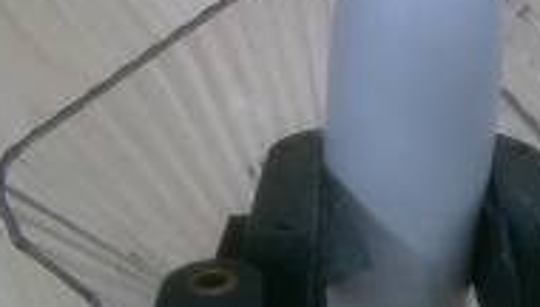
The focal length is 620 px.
The range from the camera to the surface at (44, 61) is 25 cm.
The direct distance between the surface at (336, 120) and the surface at (171, 211) works out to 14 cm.
From the look of it, the surface at (424, 302) is 9 cm from the camera.
The distance between the lens and the surface at (171, 211) is 22 cm.
The surface at (419, 217) is at a depth of 8 cm.
In the comparison between the surface at (254, 154) and the surface at (336, 120), the closer to the camera is the surface at (336, 120).
The surface at (44, 66) has a depth from the camera of 25 cm.
The segment joining the surface at (44, 61) and the surface at (424, 302) has a length of 20 cm.
